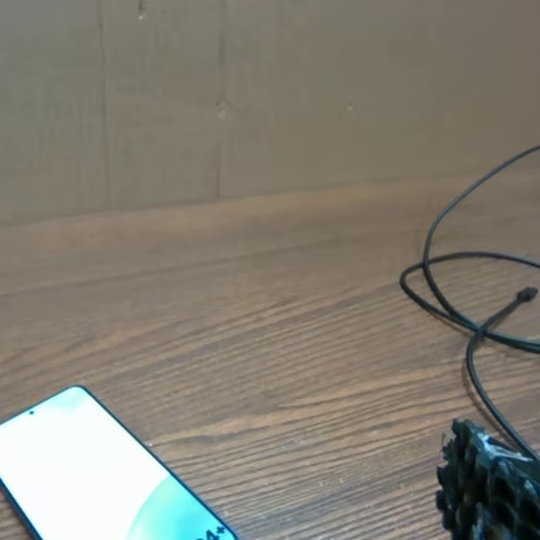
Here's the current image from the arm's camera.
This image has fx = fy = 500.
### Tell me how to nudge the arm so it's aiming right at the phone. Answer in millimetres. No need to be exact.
left: 63 millimeters and down: 152 millimeters

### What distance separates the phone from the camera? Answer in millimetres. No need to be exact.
267 millimeters

